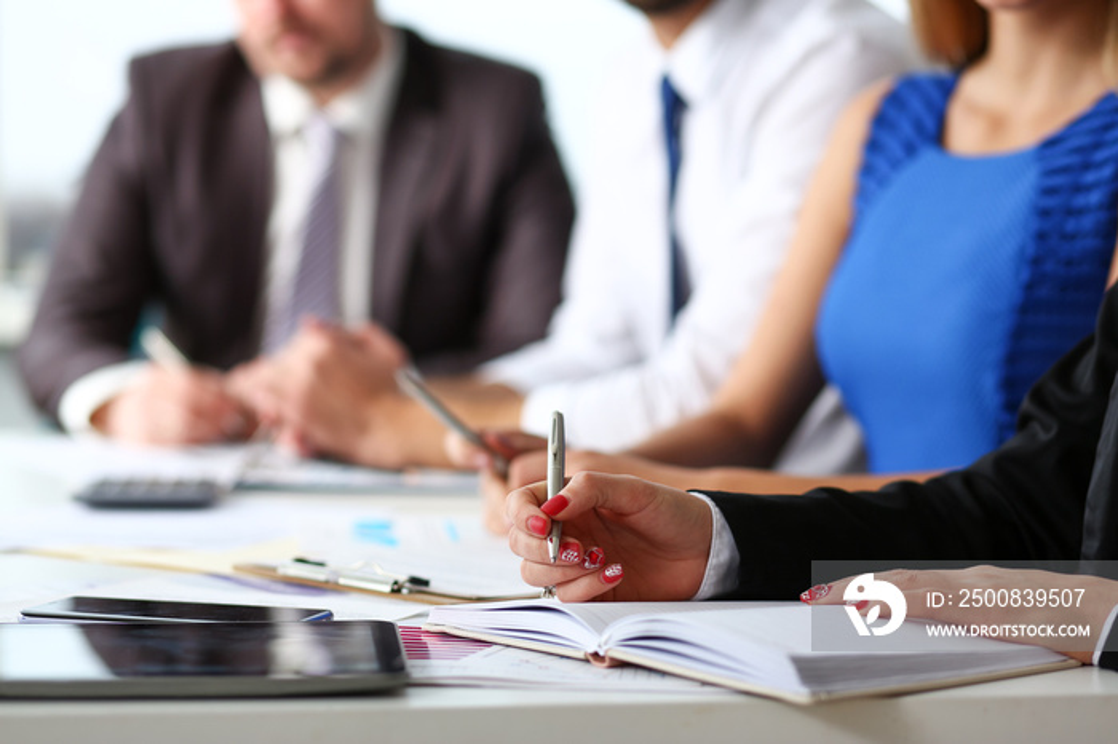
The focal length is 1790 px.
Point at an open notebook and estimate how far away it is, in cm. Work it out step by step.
Position in the image: (745, 644)
Endpoints: (428, 620), (1075, 663)
Size in pixels = sqrt((1075 - 428)^2 + (663 - 620)^2) = 648 px
True size ≈ 29.3 cm
Depth = focal length * true size / size in pixels = 1790 * 29.3 / 648 = 80.9 cm
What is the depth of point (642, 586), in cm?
92.0
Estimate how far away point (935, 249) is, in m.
1.359
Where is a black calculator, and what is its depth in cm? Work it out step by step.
Position in the image: (152, 494)
Endpoints: (74, 495), (227, 490)
Size in pixels = sqrt((227 - 74)^2 + (495 - 490)^2) = 153 px
True size ≈ 11.3 cm
Depth = focal length * true size / size in pixels = 1790 * 11.3 / 153 = 132.2 cm
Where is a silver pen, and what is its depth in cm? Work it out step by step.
Position in the image: (555, 478)
Endpoints: (553, 562), (556, 411)
Size in pixels = sqrt((556 - 553)^2 + (562 - 411)^2) = 151 px
True size ≈ 7.7 cm
Depth = focal length * true size / size in pixels = 1790 * 7.7 / 151 = 91.3 cm
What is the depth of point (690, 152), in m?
1.790
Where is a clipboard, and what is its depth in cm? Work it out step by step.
Position in the image: (371, 580)
Endpoints: (233, 567), (550, 596)
Size in pixels = sqrt((550 - 233)^2 + (596 - 567)^2) = 318 px
True size ≈ 17.5 cm
Depth = focal length * true size / size in pixels = 1790 * 17.5 / 318 = 98.5 cm
